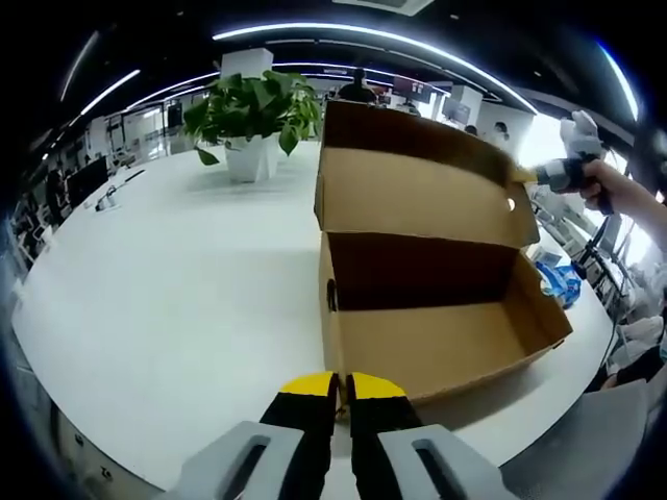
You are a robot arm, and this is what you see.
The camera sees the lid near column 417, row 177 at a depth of 9.7 inches.
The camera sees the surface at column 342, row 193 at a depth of 9.0 inches.
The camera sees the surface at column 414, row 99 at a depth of 90.3 inches.
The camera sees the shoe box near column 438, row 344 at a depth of 8.9 inches.
